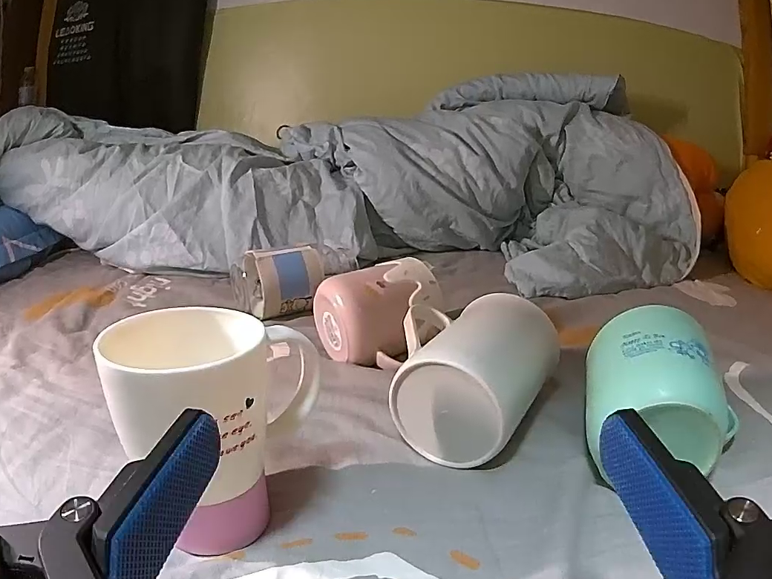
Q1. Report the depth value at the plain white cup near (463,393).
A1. 24 cm

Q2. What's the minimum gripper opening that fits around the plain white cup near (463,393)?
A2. 7 cm

